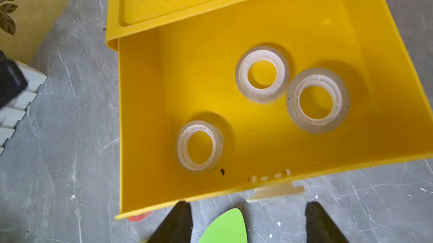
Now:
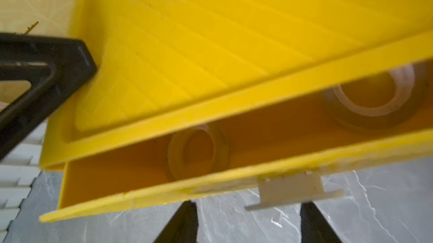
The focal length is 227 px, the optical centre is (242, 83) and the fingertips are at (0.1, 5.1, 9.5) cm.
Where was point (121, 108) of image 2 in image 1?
[155, 11]
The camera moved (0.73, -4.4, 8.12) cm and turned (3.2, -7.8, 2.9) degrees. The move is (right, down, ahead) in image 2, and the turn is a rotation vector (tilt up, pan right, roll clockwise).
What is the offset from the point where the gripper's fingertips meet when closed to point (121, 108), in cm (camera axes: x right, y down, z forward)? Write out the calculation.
Same point in image 1: (155, 11)
Lens distortion: small, but non-square pixels can throw off triangulation
Estimated depth: about 8.7 cm
Right of the camera = (x - centre x) * depth / focal length = (121 - 242) * 8.7 / 227 = -4.6 cm
Down from the camera = (y - centre y) * depth / focal length = (108 - 83) * 8.7 / 227 = 1.0 cm
Offset = (right, down, depth) - fingertips = (-4.6, 1.0, 8.7) - (0.1, 5.1, 9.5) = (-4.7, -4.1, -0.8) cm
Is that point where the fingertips would close? no
